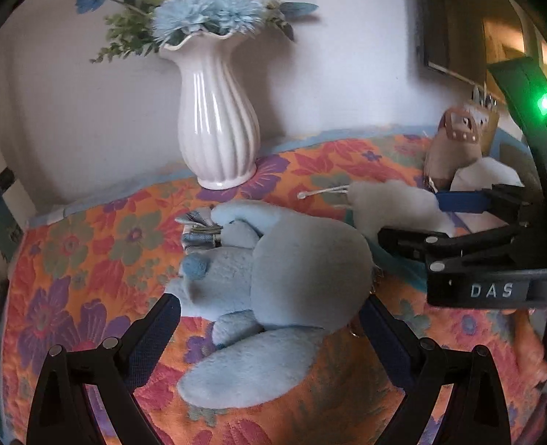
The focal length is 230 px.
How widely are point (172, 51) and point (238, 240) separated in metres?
0.176

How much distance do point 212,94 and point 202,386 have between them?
0.733 feet

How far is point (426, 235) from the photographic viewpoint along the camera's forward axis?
0.349 feet

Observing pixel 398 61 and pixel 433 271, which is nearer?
pixel 433 271

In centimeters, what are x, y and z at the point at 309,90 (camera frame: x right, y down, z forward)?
(6.0, -21.9, 32.6)

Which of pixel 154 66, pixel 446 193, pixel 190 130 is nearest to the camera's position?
pixel 446 193

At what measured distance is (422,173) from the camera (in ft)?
0.825

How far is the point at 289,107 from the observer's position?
33.7 centimetres

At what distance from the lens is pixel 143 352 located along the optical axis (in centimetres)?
6.4

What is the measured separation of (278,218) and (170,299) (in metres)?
0.080

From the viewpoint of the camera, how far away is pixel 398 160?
0.274m

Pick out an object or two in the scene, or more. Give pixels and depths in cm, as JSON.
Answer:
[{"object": "floral cloth", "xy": [87, 266], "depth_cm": 16.8}, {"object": "light blue plush toy", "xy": [288, 273], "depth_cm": 10.0}, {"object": "white ribbed vase", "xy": [217, 130], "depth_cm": 19.6}, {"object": "white plush", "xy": [391, 204], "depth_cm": 15.4}]

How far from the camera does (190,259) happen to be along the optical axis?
0.118 meters

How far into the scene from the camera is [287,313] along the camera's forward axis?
9.5 cm

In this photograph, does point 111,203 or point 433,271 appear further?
point 111,203

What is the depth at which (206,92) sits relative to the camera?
0.178m

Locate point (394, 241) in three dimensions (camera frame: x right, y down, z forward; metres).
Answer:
(0.076, 0.011, 0.126)

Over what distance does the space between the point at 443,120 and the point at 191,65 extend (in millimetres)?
282
